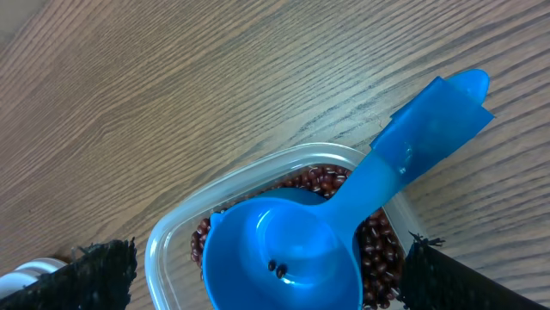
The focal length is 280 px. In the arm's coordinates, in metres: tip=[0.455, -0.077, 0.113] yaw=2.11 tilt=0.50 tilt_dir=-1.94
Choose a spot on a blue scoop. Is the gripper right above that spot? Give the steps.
Blue scoop: pixel (284, 231)
Spot straight below the gripper: (325, 195)
Gap right in the image ≈ -0.021 m
Gap up in the image ≈ -0.020 m
Image right, in the arm's axes = (cos(yaw), sin(yaw)) = (cos(2.11), sin(2.11)) = (-0.513, 0.858)
Image up, in the arm's axes = (-sin(yaw), cos(yaw)) = (-0.858, -0.513)
Move = gap right · image right + gap up · image up = -0.021 · (-0.513, 0.858) + (-0.020) · (-0.858, -0.513) = (0.028, -0.008) m
Target = tip + move = (0.455, -0.077) + (0.028, -0.008) = (0.483, -0.085) m
Length of the move = √(0.028² + (-0.008)²) = 0.029 m
Lined up (within 0.02 m)? 0.029 ≥ 0.02, so no
